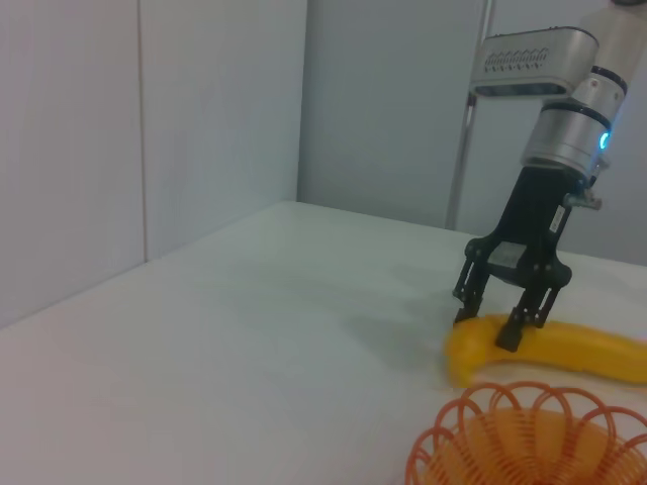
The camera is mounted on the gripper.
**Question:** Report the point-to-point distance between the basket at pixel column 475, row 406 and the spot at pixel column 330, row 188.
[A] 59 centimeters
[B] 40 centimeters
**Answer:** A

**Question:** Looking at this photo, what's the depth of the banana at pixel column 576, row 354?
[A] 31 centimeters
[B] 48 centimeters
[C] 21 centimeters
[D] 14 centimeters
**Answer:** B

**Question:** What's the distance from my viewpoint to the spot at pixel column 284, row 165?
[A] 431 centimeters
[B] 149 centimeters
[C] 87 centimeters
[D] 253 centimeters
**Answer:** C

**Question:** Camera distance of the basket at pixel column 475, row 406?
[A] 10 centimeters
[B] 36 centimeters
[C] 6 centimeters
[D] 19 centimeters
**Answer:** B

